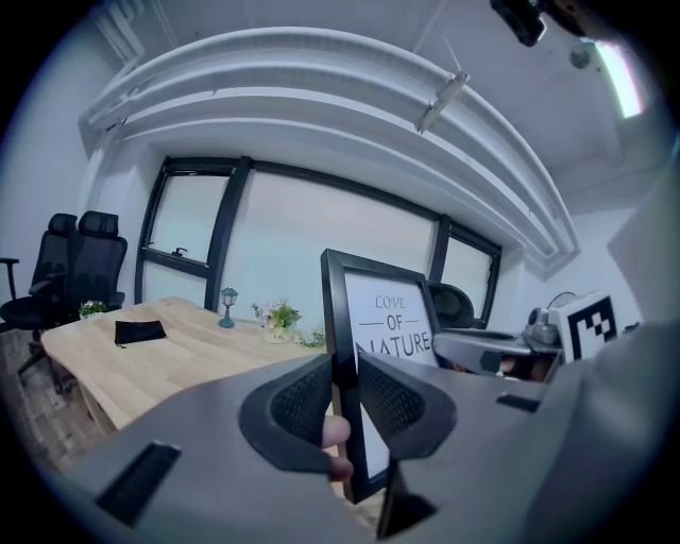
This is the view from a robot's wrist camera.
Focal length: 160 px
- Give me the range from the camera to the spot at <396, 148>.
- Roughly 83.4 cm from the viewpoint.
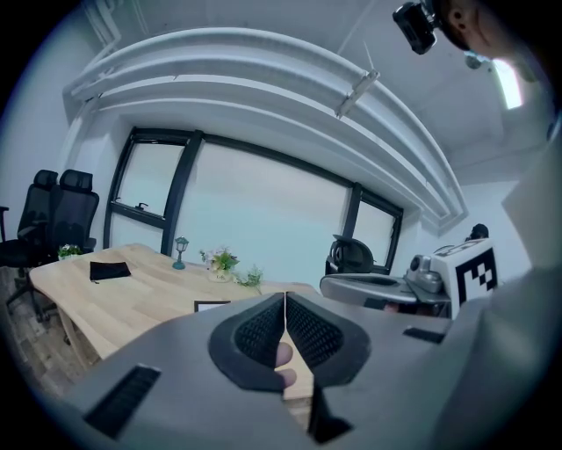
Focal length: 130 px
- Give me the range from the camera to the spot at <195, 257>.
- Roughly 104.7 cm from the viewpoint.
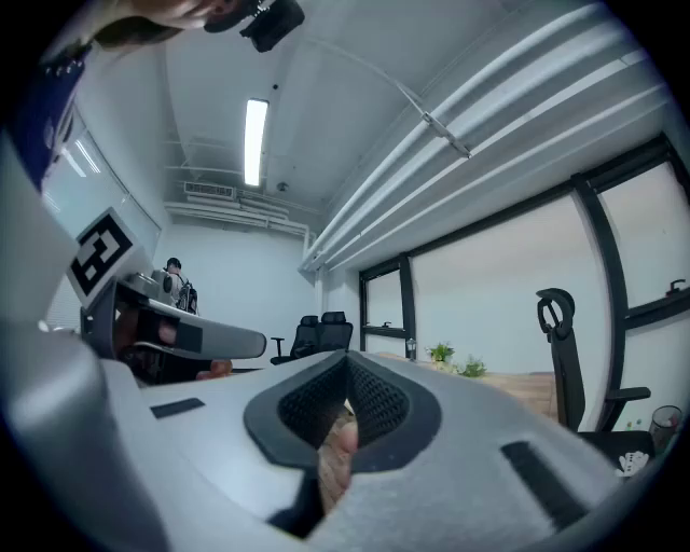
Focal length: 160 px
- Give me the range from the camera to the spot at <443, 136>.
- Roughly 63.0 cm from the viewpoint.
